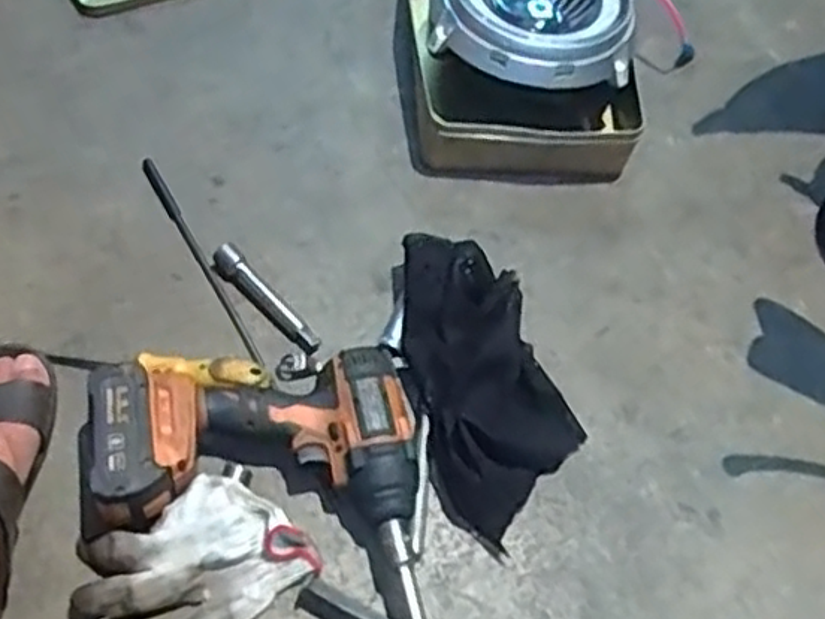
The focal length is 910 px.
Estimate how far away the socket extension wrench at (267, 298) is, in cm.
79.0
